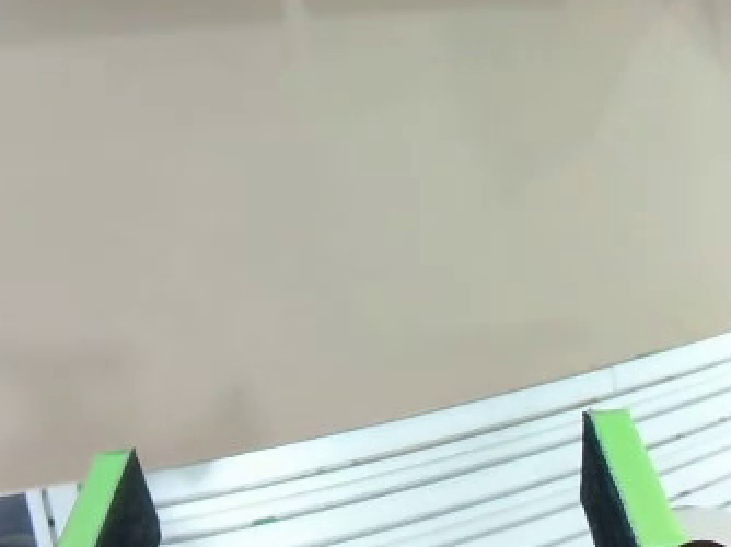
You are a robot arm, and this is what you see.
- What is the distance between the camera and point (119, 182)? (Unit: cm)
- 48.8 cm.
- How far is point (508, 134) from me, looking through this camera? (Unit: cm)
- 57.0 cm.
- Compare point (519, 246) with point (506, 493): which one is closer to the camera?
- Point (519, 246).
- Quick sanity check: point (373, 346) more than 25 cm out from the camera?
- Yes.
